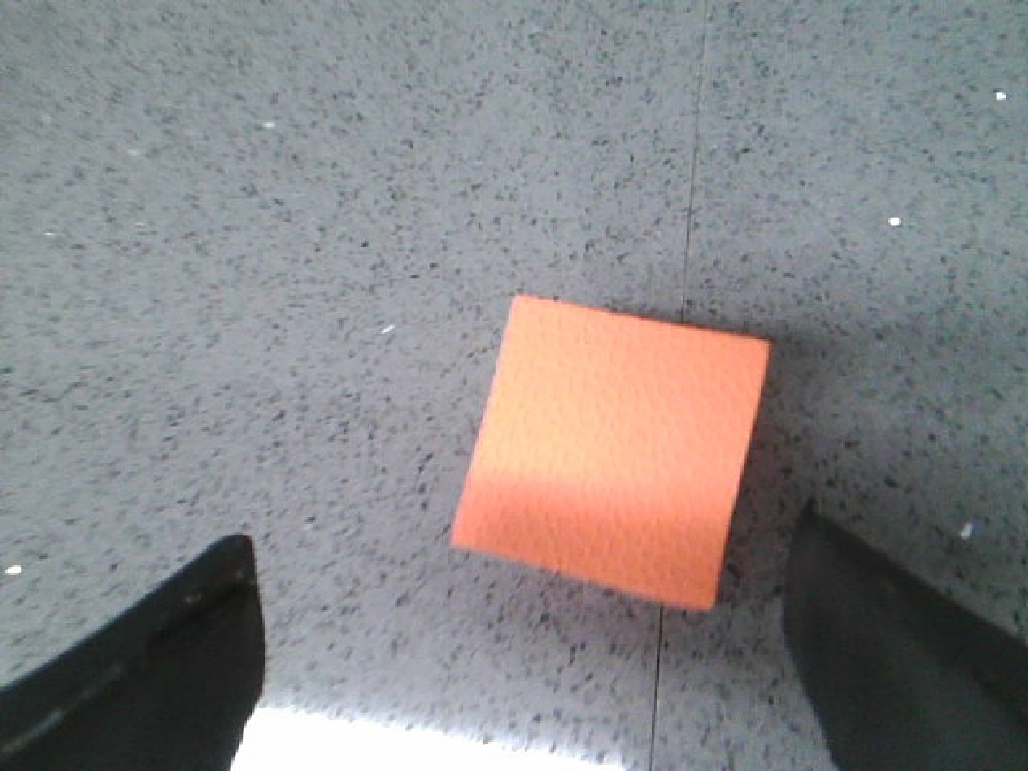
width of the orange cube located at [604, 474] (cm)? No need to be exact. 6 centimeters
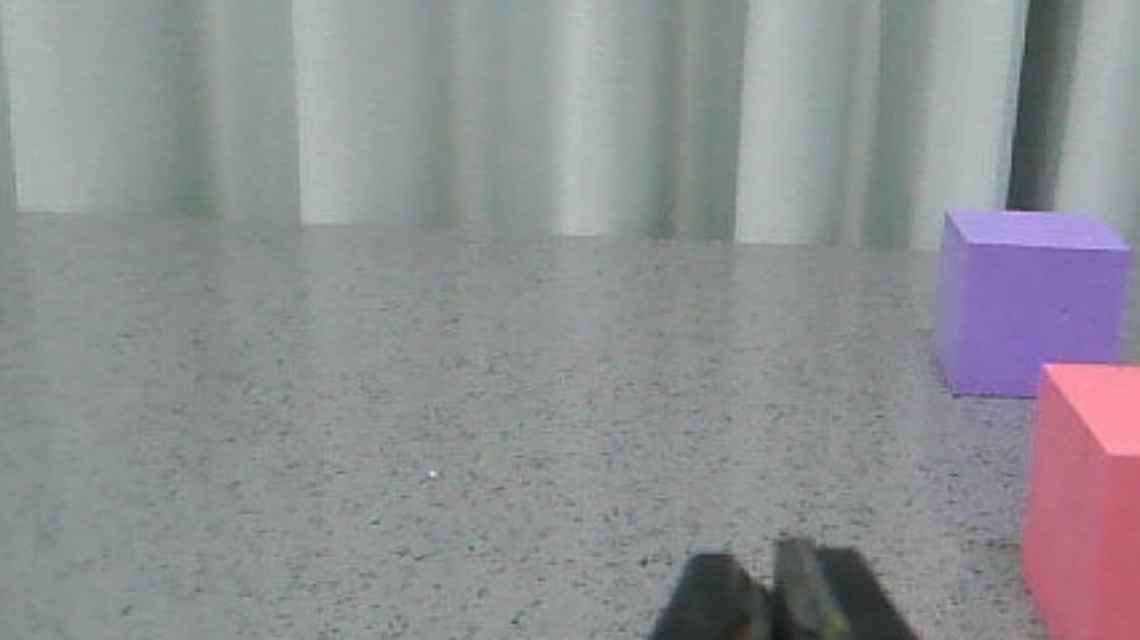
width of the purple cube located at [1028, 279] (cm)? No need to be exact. 7 centimeters
